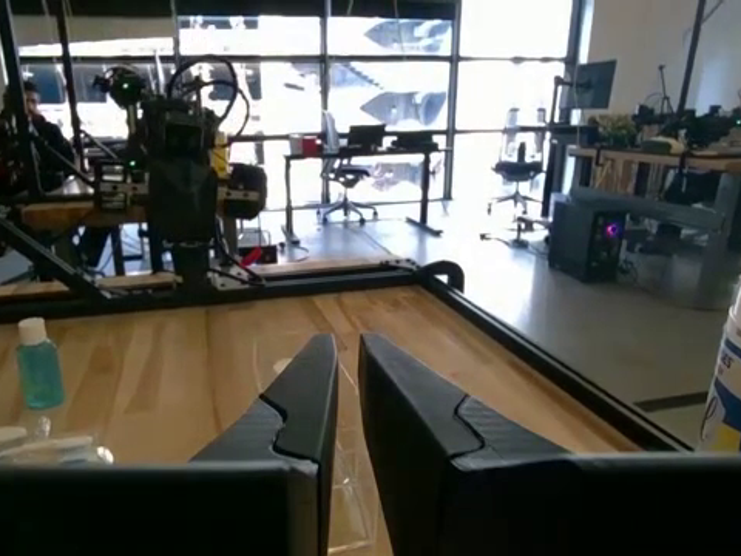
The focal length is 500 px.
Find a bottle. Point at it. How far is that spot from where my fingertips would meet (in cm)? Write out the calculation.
Where the fingertips would meet: at (356, 359), depth ≈ 10.9 cm
Bottle: at (37, 355), depth ≈ 48.5 cm
Forward = object depth - fingertip depth = 48.5 - 10.9 = 37.6 cm
Right of the fingertips ≈ -27.2 cm
Down from the fingertips ≈ 6.2 cm
Distance = sqrt(forward^2 + right^2 + down^2) = sqrt(37.6^2 + (-27.2)^2 + 6.2^2) = 46.8 cm
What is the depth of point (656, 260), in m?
3.165
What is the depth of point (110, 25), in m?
3.596
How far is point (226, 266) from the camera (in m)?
0.811
